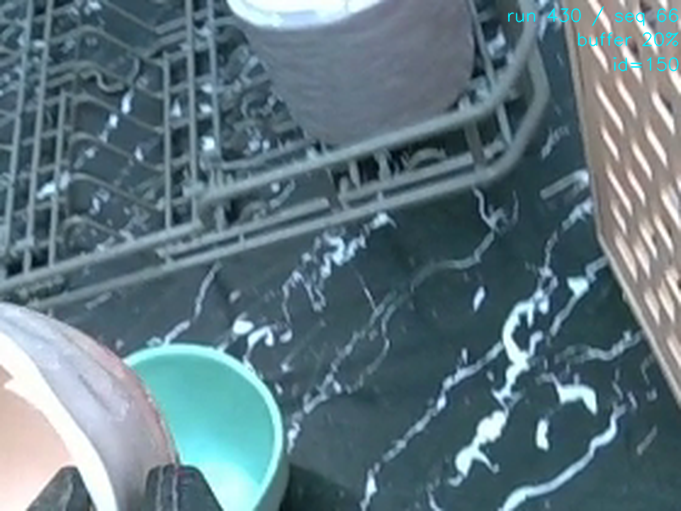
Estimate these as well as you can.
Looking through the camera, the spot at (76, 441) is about 5.0 inches away.
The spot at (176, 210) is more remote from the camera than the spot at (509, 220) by 2.7 inches.
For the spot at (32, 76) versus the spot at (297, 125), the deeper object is the spot at (32, 76).
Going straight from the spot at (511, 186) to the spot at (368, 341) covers 3.7 inches.
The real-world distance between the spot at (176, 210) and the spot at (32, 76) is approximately 7.2 inches.
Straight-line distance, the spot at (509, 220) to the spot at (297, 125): 5.1 inches.
